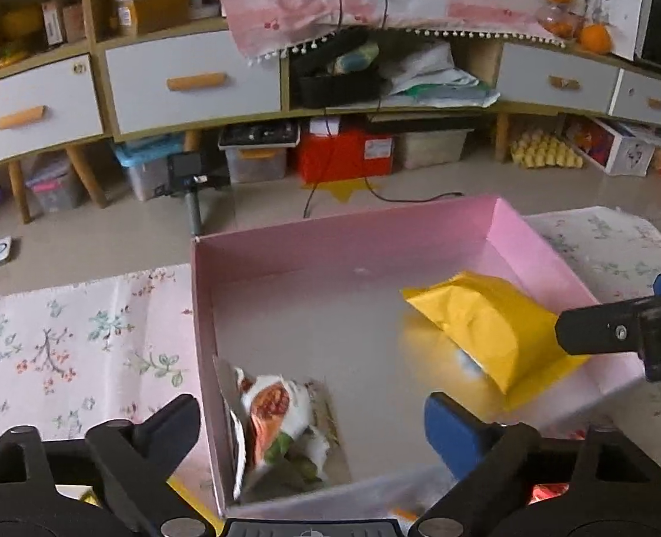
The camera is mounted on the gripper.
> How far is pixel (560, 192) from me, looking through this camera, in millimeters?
1136 millimeters
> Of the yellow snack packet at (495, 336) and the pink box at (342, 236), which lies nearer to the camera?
The yellow snack packet
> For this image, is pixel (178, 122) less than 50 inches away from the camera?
Yes
